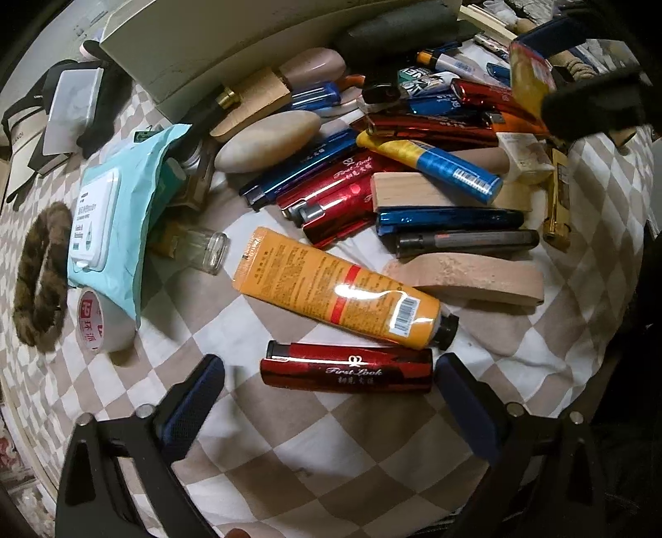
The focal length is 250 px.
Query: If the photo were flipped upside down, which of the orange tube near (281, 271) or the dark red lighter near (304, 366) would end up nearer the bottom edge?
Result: the orange tube
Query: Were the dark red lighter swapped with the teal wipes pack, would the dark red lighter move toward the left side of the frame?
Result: yes
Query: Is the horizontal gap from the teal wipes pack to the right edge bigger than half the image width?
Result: yes
